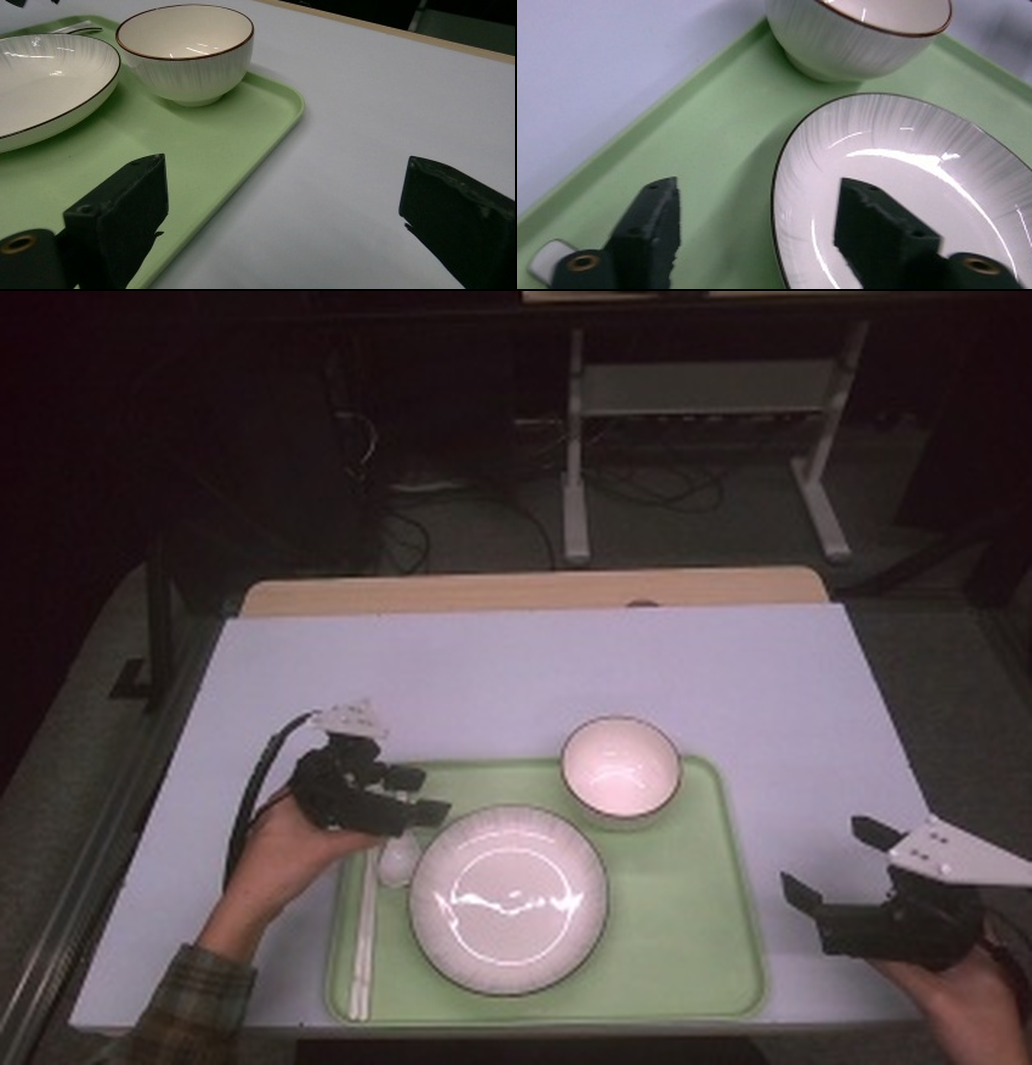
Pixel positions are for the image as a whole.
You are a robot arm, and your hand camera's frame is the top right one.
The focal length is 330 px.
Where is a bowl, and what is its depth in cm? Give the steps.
Location: (856, 29)
Opposite edges: (777, 40), (932, 40)
Size in the image = 932 - 777 = 155 px
True size ≈ 8.7 cm
Depth = focal length * true size / size in the image = 330 * 8.7 / 155 = 18.5 cm
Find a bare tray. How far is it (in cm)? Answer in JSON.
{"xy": [712, 130], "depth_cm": 19.6}
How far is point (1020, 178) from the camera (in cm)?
20.4
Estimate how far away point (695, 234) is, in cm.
16.3
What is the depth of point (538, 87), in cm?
18.7
